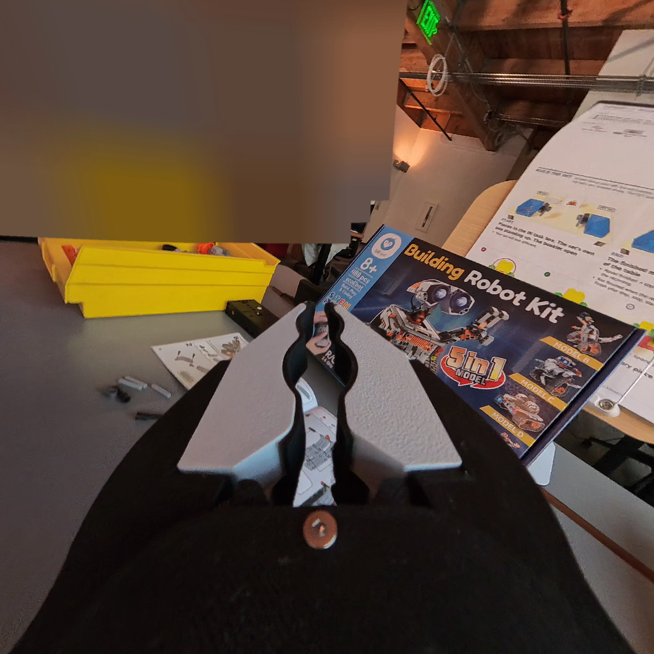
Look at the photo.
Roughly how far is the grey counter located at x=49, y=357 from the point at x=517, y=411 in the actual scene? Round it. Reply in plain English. 46 cm
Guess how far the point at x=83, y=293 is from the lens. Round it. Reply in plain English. 34 cm.
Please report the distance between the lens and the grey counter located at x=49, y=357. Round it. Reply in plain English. Its depth is about 29 cm.
